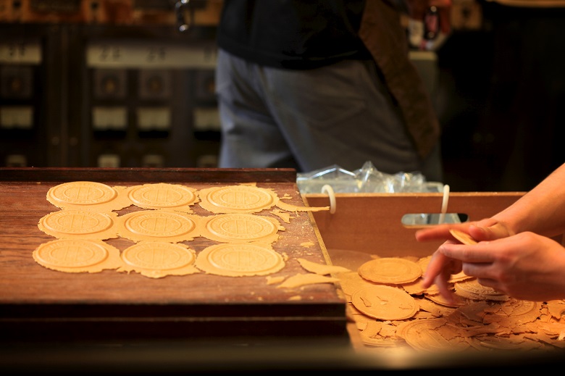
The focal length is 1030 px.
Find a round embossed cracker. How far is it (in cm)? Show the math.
Location: (77, 256)
Edges: (32, 254), (120, 258)
Size in pixels = √((120 − 32)² + (258 − 254)²) = 88 px
True size ≈ 11.0 cm
Depth = focal length × true size ÷ size in pixels = 1030 × 11.0 ÷ 88 = 128.8 cm
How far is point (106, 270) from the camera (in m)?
1.255
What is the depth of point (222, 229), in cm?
139.8
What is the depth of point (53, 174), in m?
1.557
